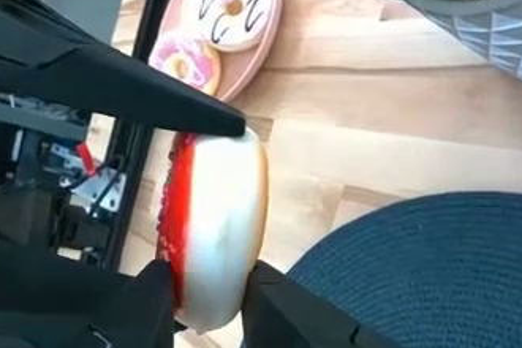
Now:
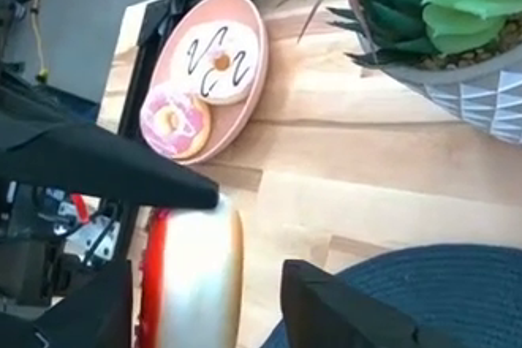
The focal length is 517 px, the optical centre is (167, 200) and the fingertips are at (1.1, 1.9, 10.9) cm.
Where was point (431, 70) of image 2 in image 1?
[460, 0]
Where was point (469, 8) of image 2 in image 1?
out of view
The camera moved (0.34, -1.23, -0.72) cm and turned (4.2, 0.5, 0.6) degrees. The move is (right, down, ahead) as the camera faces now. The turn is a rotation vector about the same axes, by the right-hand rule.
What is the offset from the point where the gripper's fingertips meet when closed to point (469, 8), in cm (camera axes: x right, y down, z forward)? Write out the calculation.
In image 1: out of view, so can't triangulate
Depth ≈ 20.0 cm
Right of the camera = (x − centre x) × depth ÷ focal length = (469 − 167) × 20.0 ÷ 517 = 11.7 cm
Down from the camera = (y − centre y) × depth ÷ focal length = (8 − 200) × 20.0 ÷ 517 = -7.4 cm
Offset = (right, down, depth) − fingertips = (11.7, -7.4, 20.0) − (1.1, 1.9, 10.9) = (10.6, -9.3, 9.1) cm
Between the fingers? no
